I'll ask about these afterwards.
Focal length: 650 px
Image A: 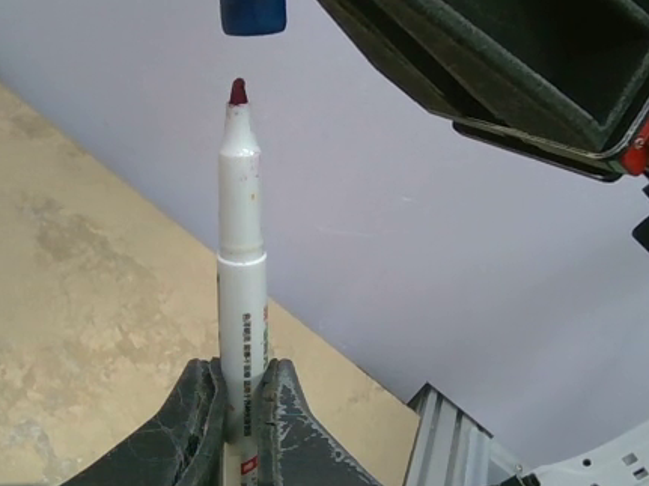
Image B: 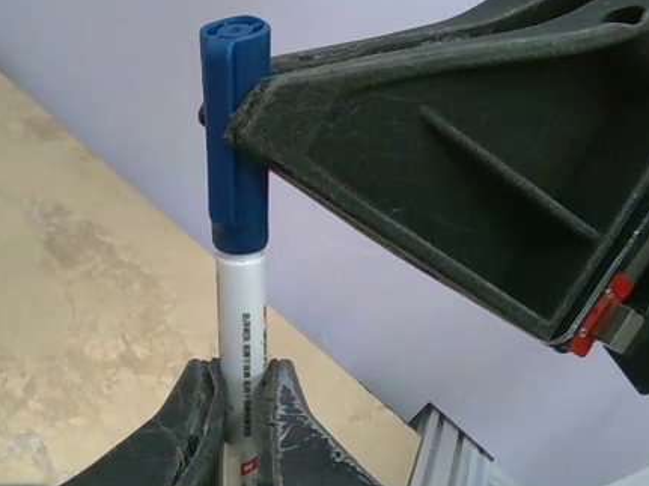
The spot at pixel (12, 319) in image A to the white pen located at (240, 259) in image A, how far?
Roughly 44.7 cm.
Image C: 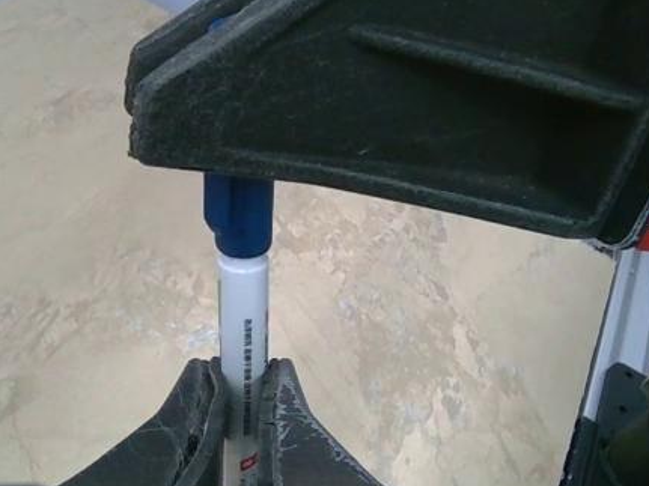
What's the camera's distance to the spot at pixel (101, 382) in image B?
Roughly 50.7 cm.
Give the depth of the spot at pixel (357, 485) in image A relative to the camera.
Roughly 7.6 cm.
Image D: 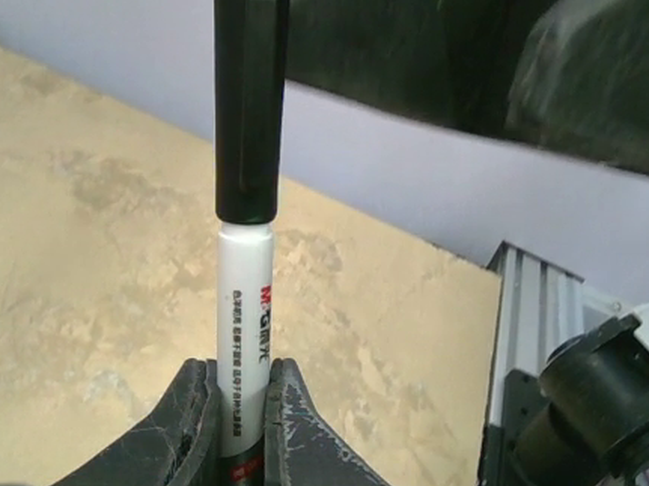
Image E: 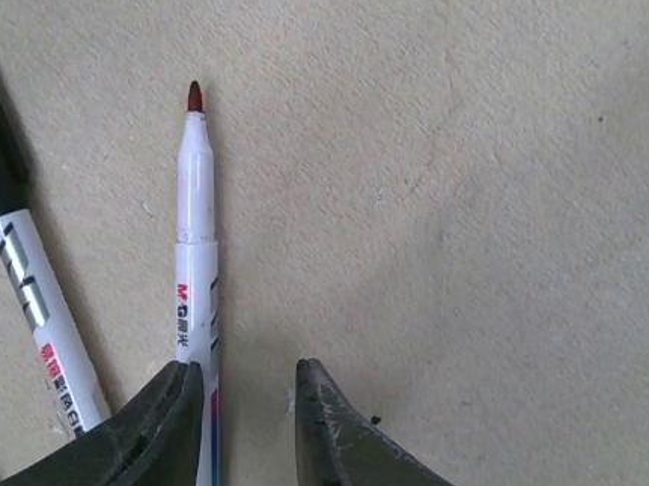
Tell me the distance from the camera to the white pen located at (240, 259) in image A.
Roughly 12.0 cm.
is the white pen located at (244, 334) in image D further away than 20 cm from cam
No.
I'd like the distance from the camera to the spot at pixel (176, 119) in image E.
Roughly 15.1 cm.
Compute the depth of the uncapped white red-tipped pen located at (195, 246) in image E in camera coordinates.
Roughly 14.8 cm.
